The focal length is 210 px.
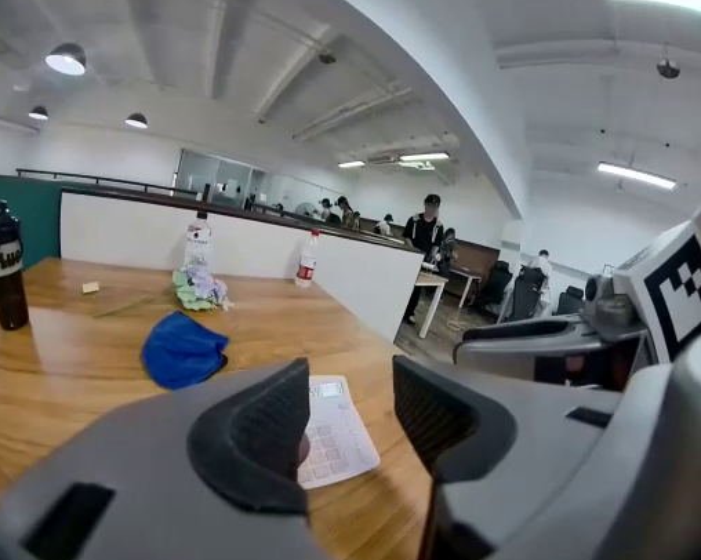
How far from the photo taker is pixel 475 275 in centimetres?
379.3

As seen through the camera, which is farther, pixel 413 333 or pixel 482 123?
pixel 413 333

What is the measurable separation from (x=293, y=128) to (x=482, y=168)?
488.9cm

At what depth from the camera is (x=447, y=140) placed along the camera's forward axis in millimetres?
3153

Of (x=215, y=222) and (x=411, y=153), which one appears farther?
(x=411, y=153)

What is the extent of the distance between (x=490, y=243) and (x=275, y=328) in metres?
4.641

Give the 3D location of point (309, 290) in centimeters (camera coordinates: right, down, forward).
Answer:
(-15.4, 4.0, 78.0)

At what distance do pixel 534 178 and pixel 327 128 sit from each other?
4503 mm

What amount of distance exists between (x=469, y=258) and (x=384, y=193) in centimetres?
279.1

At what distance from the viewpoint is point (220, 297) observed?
47.0cm

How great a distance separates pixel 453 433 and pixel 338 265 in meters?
0.887

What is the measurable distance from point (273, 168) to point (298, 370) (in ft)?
19.739

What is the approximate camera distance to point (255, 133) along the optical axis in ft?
13.963

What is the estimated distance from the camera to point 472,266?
4.107 metres

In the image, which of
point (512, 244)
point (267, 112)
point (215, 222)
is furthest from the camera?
point (267, 112)

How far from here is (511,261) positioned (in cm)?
345.3

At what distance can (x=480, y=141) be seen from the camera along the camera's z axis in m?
1.452

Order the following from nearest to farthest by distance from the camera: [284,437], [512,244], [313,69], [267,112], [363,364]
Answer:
[284,437], [363,364], [313,69], [512,244], [267,112]

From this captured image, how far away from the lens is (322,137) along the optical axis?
15.182 ft

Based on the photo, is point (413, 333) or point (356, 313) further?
point (413, 333)

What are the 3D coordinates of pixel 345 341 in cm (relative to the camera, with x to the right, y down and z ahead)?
(-1.2, 15.5, 51.8)

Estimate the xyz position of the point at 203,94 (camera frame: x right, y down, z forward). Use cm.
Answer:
(-341.5, -419.0, 305.7)

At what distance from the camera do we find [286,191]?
495.2 centimetres
